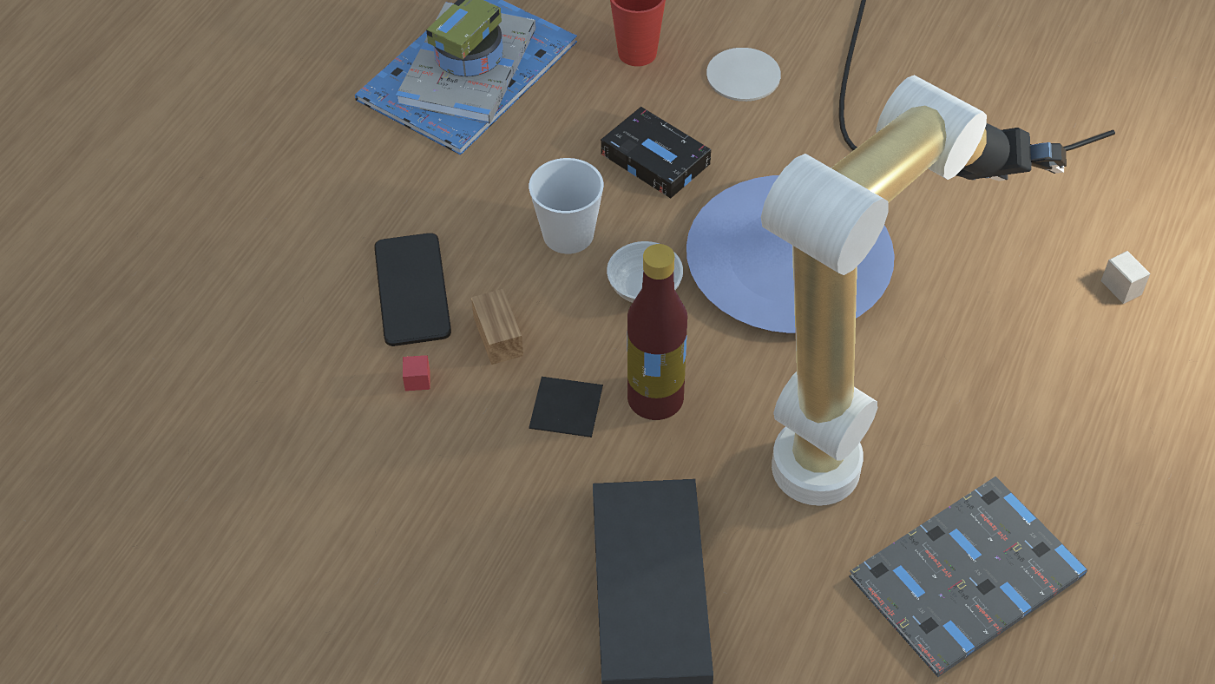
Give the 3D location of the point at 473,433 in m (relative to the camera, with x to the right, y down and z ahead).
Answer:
(-0.140, 0.096, 1.698)

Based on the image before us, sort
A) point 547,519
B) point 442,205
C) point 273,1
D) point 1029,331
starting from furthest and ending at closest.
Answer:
point 273,1 → point 442,205 → point 1029,331 → point 547,519

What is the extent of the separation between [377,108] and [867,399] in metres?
0.763

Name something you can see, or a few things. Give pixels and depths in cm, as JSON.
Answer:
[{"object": "phone", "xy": [411, 289], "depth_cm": 180.6}]

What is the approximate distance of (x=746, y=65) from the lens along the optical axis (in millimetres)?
2024

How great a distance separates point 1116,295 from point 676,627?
651mm

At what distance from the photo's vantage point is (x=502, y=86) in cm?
197.4

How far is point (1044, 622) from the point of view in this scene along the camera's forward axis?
1.558m

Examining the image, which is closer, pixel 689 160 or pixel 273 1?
pixel 689 160

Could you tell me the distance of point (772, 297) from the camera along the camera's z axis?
5.903ft

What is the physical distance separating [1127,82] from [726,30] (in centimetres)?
50.0

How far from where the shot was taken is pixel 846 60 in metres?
2.027

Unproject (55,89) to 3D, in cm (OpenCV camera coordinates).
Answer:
(-68.6, -31.3, 201.6)

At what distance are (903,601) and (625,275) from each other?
491 mm

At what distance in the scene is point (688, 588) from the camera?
1.549 meters

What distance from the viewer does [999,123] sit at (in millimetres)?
1964

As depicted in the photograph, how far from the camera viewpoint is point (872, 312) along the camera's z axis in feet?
5.873

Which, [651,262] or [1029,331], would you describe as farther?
[1029,331]
